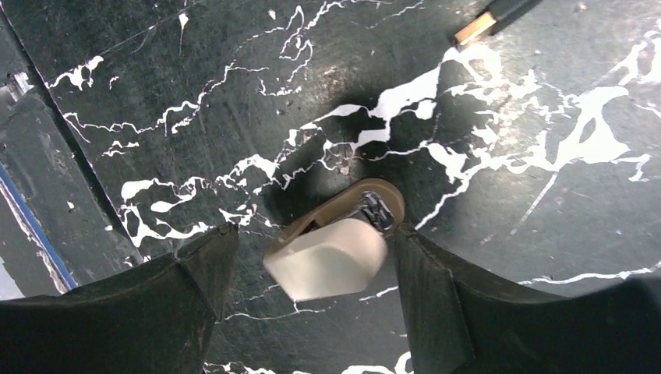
### Which is farther out, the surface at (594, 186) or the surface at (274, 351)?
The surface at (274, 351).

### distance from camera to the surface at (477, 121)?
5.2 in.

### closer to camera: the surface at (453, 158) or the surface at (81, 169)?
The surface at (453, 158).

